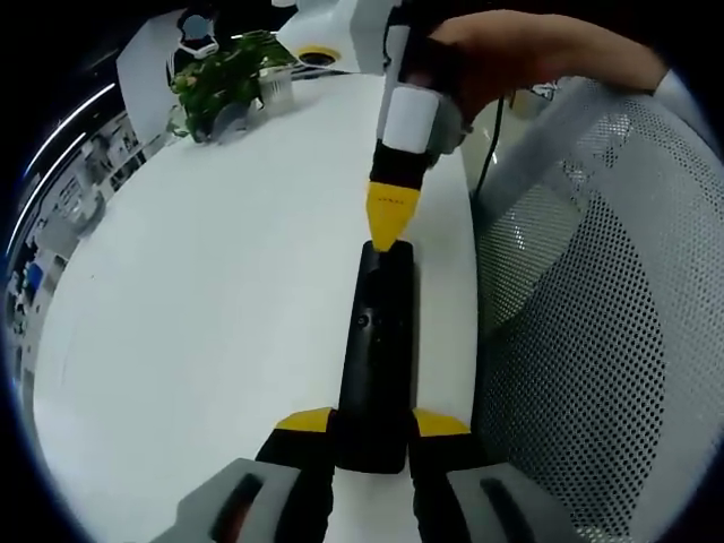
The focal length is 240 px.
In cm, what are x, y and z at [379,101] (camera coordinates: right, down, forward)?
(1.3, -48.6, 47.4)

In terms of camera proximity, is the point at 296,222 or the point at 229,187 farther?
the point at 229,187

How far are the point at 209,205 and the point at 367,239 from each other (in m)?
0.226

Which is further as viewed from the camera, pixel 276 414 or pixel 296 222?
pixel 296 222

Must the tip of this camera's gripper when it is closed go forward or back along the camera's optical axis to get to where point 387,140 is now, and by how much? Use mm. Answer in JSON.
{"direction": "back", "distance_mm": 30}

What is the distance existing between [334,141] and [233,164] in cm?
17.3

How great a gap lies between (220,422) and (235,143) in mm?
508

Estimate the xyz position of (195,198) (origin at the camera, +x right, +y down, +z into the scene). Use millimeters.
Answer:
(-266, -136, 262)

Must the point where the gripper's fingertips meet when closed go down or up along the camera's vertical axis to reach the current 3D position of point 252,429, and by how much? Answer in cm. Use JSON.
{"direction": "down", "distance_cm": 3.8}

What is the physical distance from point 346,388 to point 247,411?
0.234 feet

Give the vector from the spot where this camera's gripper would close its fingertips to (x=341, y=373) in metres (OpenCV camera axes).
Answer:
(-0.018, 0.001, 0.016)

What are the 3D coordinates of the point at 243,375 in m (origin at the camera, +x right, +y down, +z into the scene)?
(-0.089, 0.058, 0.138)

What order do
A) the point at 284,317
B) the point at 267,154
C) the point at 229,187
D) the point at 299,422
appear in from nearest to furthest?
the point at 299,422, the point at 284,317, the point at 229,187, the point at 267,154

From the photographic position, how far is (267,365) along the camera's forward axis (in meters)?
0.142

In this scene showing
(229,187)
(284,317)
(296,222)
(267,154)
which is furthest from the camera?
(267,154)

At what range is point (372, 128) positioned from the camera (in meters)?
0.348

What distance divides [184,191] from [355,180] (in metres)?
0.301

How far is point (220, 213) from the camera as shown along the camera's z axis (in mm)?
233

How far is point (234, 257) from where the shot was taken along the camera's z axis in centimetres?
19.3

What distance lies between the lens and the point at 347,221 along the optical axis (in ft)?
0.692

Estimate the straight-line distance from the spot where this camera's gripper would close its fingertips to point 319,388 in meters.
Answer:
0.034

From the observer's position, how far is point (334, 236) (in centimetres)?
20.1

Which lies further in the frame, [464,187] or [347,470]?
[464,187]

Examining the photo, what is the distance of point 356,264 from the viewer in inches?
7.26

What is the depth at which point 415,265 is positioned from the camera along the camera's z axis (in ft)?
0.581

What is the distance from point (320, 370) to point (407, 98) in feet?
0.507

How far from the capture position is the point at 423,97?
0.250ft
